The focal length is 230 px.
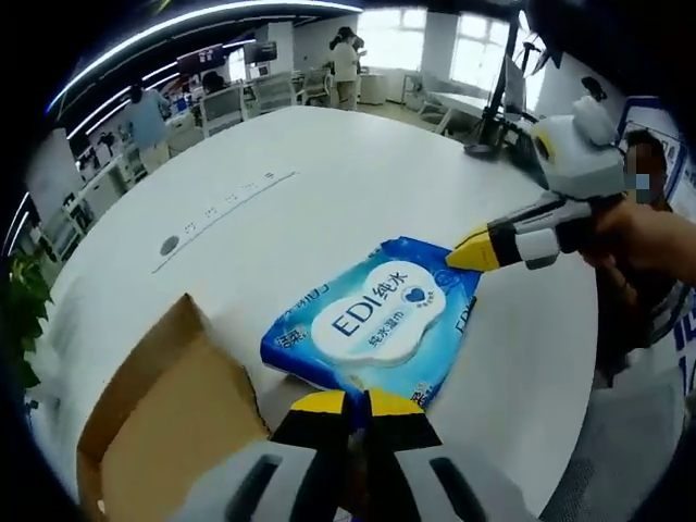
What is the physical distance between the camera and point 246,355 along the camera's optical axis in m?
0.186

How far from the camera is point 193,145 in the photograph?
164.7 centimetres

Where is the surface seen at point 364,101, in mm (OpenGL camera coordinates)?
(112, 3349, -3234)

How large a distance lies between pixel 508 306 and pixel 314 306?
0.690 ft

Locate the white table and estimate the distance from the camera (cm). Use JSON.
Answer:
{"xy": [359, 174], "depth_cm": 36.0}

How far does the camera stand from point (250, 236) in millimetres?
272

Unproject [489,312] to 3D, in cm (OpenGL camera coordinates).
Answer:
(14.0, -3.1, -21.6)

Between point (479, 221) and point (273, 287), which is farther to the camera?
point (479, 221)

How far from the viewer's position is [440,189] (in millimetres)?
345

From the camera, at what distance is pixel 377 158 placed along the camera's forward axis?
40.4cm

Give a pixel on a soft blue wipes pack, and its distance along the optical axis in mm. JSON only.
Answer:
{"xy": [375, 321], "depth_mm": 152}

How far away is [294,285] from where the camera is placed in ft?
0.756

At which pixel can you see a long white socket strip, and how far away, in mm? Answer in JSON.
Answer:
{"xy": [223, 203], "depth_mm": 318}

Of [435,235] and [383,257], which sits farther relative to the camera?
[435,235]

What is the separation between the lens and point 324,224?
28.3cm

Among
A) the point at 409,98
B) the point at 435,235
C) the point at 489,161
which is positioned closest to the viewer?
the point at 435,235

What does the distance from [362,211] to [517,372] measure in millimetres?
271

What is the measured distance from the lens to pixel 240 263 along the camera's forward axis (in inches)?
9.68

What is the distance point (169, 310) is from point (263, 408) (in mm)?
122

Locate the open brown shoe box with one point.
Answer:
(163, 424)

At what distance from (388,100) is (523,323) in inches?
188.42
